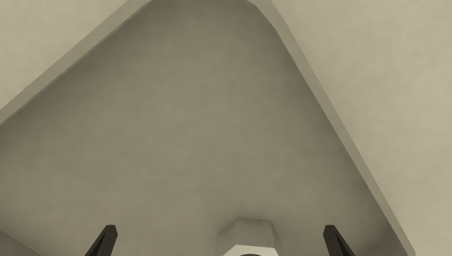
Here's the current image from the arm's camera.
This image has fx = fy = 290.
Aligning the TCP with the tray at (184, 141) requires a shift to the left.
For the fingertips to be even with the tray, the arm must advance 0.018 m.
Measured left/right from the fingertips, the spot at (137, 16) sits 0.028 m to the left.
